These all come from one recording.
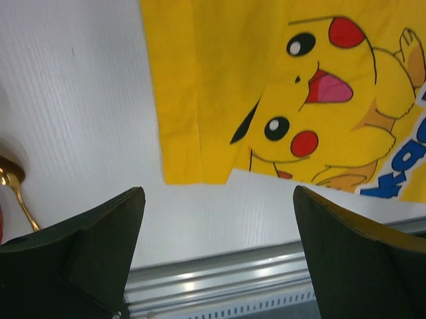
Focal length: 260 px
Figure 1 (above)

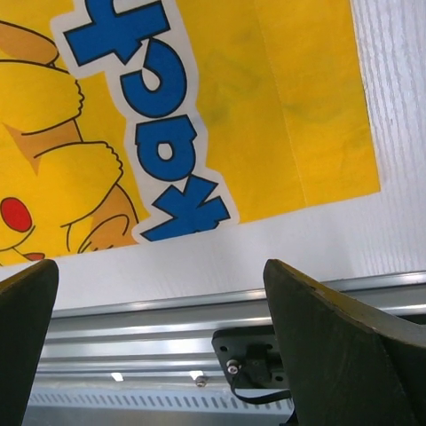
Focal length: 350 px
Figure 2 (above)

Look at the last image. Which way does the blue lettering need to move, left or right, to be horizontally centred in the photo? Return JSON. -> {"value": "right"}
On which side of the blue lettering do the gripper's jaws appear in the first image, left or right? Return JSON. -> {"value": "left"}
